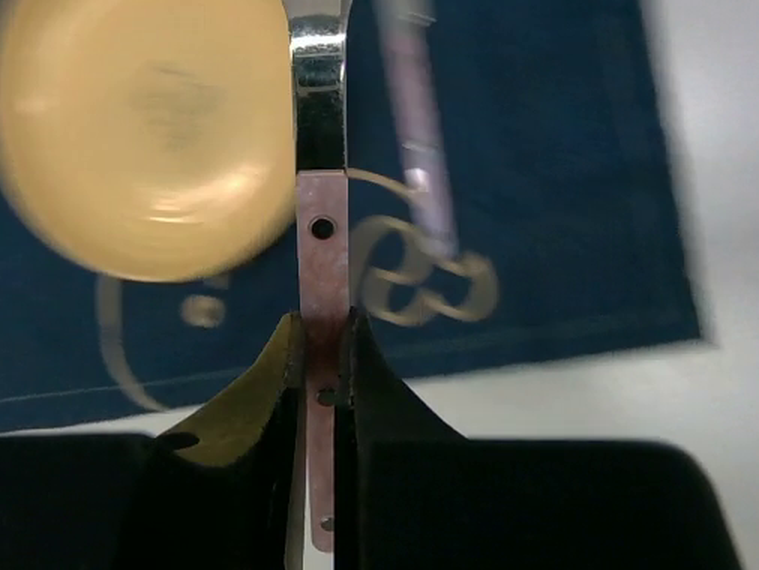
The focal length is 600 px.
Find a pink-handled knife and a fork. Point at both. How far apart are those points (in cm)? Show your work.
Pink-handled knife: pixel (411, 111), depth ≈ 31.8 cm
Fork: pixel (320, 53), depth ≈ 12.2 cm
Gap in the image plane ≈ 5.1 cm
Depth gap = 31.8 - 12.2 = 19.6 cm
Total distance = √(gap in the image plane² + depth gap²) = √(5.1² + 19.6²) = 20.3 cm
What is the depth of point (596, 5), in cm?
29.6
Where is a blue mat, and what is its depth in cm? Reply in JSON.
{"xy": [543, 111], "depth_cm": 30.5}
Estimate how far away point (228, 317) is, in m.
0.35
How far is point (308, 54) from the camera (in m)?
0.12
